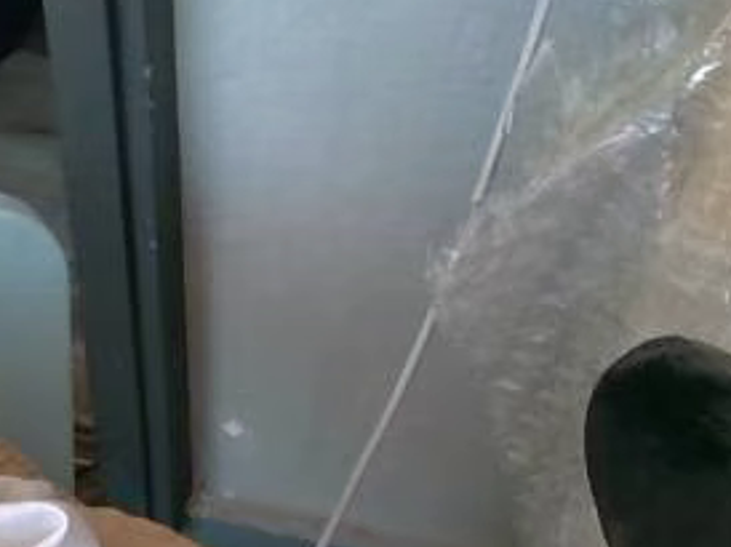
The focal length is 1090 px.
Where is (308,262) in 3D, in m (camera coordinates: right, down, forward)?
(-0.048, -0.009, 0.903)

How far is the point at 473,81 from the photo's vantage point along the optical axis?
0.80 meters

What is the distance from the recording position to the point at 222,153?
0.86m

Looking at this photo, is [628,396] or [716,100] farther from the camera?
[716,100]

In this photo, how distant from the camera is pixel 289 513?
1047 mm

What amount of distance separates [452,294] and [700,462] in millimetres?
163

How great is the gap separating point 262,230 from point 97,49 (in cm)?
20.3

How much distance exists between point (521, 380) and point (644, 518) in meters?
0.17

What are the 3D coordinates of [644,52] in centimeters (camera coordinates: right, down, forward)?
(5.0, -4.0, 21.0)

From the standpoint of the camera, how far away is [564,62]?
0.24 metres

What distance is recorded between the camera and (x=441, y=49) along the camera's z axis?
0.79m

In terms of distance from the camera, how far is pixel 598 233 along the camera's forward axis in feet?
0.71

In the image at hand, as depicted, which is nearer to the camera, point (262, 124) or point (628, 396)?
point (628, 396)

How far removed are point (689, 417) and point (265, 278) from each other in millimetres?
834

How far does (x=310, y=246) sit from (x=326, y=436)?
0.636 ft

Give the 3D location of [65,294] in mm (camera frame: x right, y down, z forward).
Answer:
(-133, 9, 475)

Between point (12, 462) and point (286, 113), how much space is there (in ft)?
1.64

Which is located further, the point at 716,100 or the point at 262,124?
the point at 262,124

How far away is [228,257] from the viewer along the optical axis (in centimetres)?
91.2

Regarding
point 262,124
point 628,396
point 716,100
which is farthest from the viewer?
point 262,124

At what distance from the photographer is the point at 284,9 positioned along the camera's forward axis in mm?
795

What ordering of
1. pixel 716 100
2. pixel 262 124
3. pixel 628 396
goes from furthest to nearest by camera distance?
pixel 262 124, pixel 716 100, pixel 628 396

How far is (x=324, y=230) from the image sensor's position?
884 mm
